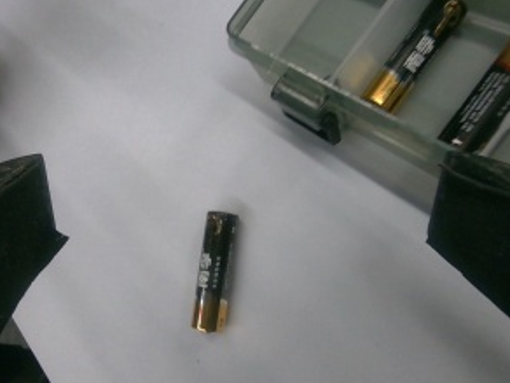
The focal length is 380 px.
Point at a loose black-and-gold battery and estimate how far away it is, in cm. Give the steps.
Pixel: (213, 270)
Endpoints: (208, 332), (222, 212)
Span in the image = √((222 - 208)² + (332 - 212)²) = 121 px
Actual span ≈ 4.9 cm
Depth = focal length × actual span / span in the image = 380 × 4.9 / 121 = 15.4 cm
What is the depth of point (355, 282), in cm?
14.5
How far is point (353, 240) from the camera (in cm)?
14.9
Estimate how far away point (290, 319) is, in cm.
15.2
